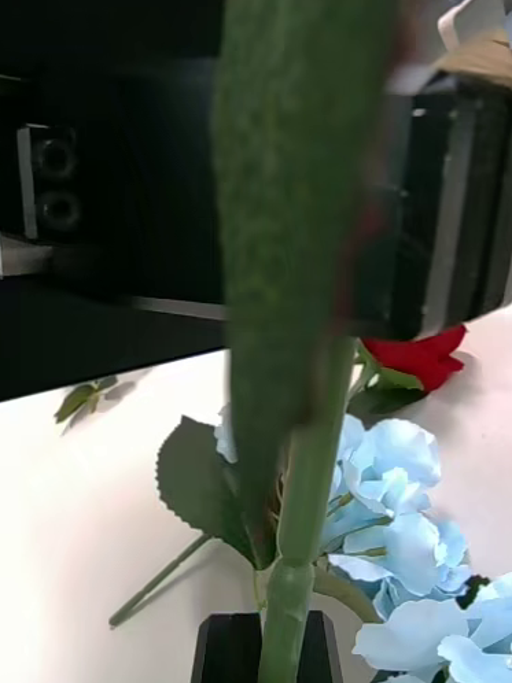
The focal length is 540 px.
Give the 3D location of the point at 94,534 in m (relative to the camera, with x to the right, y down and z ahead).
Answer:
(-0.134, 0.160, 0.440)

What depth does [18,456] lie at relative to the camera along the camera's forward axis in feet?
2.010

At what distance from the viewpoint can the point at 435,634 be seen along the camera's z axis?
15.7cm

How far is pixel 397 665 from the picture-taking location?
0.162 m

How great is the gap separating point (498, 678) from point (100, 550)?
346mm

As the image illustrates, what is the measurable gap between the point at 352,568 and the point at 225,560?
13.7 centimetres

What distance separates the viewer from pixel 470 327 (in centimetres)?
39.8

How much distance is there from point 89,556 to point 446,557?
28.4 centimetres

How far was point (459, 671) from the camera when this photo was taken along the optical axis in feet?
0.470

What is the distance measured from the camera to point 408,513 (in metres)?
0.246

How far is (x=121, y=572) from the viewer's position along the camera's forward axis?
39.1 cm

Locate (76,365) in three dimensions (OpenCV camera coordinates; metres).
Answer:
(-0.030, 0.004, 0.091)

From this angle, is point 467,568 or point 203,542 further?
point 203,542

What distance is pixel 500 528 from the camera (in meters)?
0.276

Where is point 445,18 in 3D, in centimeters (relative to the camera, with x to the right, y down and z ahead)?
(45.0, -76.8, 129.6)

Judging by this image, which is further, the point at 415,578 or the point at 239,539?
the point at 239,539

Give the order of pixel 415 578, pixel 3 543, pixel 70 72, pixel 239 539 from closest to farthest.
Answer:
pixel 70 72 < pixel 415 578 < pixel 239 539 < pixel 3 543

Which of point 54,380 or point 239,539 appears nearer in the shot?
point 54,380

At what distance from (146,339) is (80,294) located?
1.5cm

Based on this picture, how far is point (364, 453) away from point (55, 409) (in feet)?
1.575

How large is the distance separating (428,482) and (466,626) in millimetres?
122

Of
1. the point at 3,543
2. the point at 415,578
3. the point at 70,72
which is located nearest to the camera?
the point at 70,72

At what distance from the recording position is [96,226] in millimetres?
85
